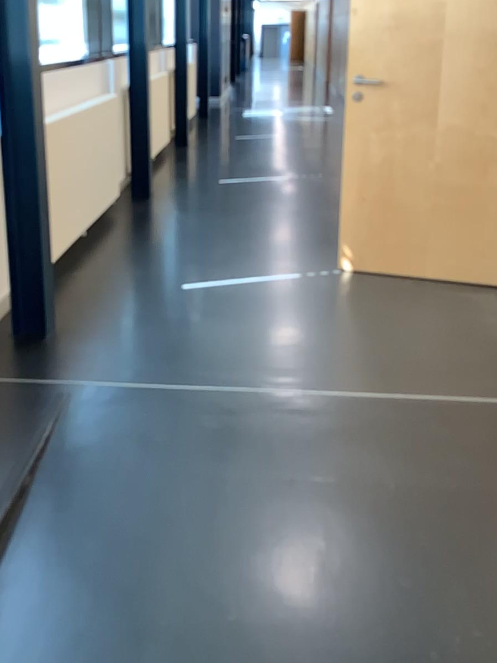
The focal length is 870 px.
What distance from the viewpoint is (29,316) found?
3.66m

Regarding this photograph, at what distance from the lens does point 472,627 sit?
7.15 feet

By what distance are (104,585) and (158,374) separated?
4.10ft

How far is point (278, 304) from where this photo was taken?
4.23 m

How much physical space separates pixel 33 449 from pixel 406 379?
1.46 metres

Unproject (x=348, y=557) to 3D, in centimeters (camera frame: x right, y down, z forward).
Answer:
(27, 60, 240)

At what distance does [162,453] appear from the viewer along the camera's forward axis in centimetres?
286

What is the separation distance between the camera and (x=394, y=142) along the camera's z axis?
457 cm

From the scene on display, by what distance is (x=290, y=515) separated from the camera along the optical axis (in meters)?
2.56

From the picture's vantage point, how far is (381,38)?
14.5 ft

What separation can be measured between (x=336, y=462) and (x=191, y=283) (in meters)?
1.88

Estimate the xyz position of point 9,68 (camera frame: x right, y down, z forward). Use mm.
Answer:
(-979, -1075, 3426)

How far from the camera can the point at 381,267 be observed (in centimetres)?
480

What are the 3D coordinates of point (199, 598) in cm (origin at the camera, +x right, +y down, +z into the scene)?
(-13, 67, 224)

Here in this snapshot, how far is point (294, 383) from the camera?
3.37 metres
